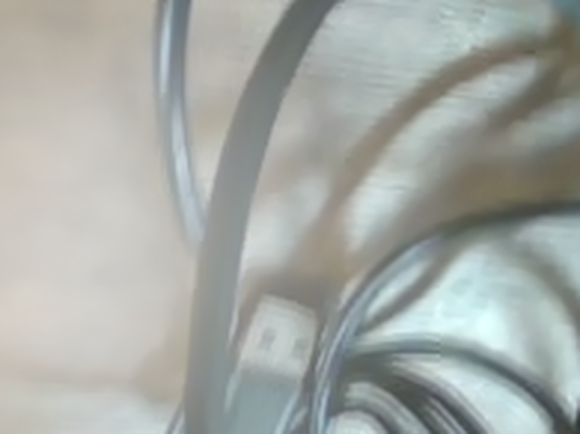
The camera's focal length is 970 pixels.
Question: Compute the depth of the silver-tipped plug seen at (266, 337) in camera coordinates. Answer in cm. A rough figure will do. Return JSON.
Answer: {"value_cm": 16}

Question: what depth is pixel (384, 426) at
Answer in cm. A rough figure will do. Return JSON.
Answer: {"value_cm": 18}

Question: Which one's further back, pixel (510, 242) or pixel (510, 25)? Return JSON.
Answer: {"value": "pixel (510, 242)"}

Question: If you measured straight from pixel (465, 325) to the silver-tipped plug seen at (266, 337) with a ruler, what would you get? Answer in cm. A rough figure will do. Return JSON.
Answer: {"value_cm": 4}

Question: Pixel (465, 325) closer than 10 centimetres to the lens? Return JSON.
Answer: {"value": false}

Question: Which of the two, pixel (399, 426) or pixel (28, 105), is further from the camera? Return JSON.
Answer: {"value": "pixel (399, 426)"}

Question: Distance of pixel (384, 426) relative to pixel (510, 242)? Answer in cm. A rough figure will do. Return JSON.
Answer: {"value_cm": 4}

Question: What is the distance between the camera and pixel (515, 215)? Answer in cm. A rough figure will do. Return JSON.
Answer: {"value_cm": 16}

